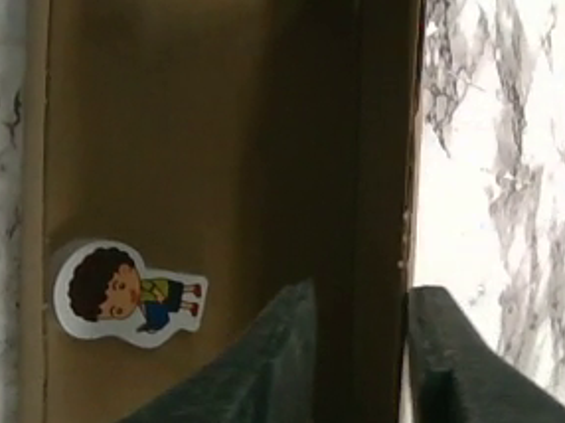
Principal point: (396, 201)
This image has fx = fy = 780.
pos of the small cartoon-child sticker relative to cam, x right, y down, z forward, in centimeters (-8.9, 2.9, 24.1)
